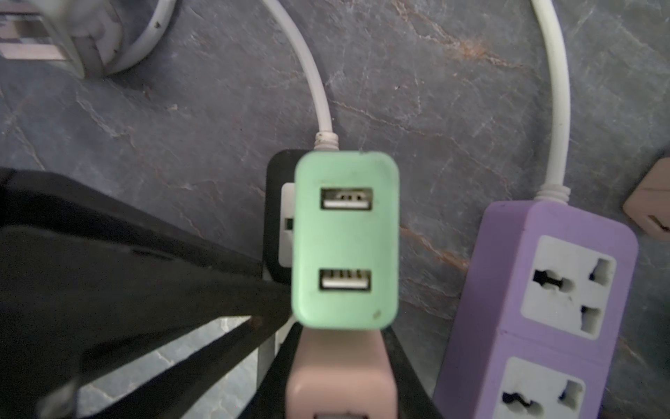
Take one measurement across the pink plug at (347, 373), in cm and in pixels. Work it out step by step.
Actual span ~ 2.5 cm
Edge pixels: (290, 373), (393, 373)
Apparent span = 393 - 290 = 103 px
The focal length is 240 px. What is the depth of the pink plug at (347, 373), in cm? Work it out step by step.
Depth = focal length * actual span / apparent span = 240 * 2.5 / 103 = 5.8 cm
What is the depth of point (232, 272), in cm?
9.9
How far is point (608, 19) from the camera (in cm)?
13.5
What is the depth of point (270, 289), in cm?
8.8
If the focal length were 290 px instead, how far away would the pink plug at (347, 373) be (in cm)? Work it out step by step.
Depth = focal length * actual span / apparent span = 290 * 2.5 / 103 = 7.0 cm
